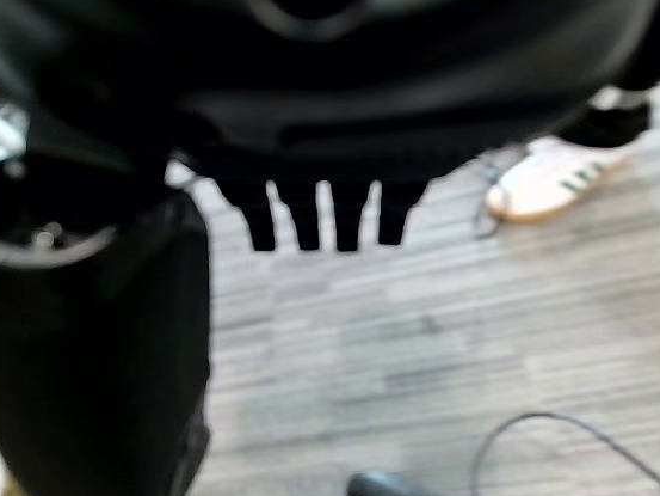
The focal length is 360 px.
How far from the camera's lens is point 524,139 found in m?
0.07

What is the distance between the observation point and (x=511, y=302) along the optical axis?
53.4cm

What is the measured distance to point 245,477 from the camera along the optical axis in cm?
52.7

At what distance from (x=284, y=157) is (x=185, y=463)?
87 millimetres

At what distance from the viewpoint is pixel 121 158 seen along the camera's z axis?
6.4 centimetres

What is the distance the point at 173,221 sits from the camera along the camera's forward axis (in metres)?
0.07

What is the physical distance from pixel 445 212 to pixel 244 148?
61.9 centimetres

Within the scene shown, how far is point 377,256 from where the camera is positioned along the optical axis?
63.3 cm

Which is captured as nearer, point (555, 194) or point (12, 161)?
point (12, 161)

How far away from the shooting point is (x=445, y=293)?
569 mm

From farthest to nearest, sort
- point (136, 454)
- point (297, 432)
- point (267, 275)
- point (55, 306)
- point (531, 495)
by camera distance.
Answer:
point (267, 275) > point (297, 432) > point (531, 495) > point (136, 454) > point (55, 306)

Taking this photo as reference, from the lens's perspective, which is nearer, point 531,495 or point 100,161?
point 100,161

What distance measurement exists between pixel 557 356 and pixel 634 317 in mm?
118

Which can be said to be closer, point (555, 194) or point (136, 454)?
point (136, 454)

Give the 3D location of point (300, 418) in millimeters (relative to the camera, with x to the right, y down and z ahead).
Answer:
(-45, 259, 542)

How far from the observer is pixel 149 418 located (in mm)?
80

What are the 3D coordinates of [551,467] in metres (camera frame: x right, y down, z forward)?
(0.276, 0.273, 0.430)

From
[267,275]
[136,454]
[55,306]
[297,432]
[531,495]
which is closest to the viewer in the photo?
[55,306]

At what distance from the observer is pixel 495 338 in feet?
1.70

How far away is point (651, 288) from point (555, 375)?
0.19m

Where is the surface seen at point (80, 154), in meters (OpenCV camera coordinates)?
(-0.043, -0.016, 0.064)

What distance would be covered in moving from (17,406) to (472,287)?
0.57 m

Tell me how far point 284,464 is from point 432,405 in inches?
9.08
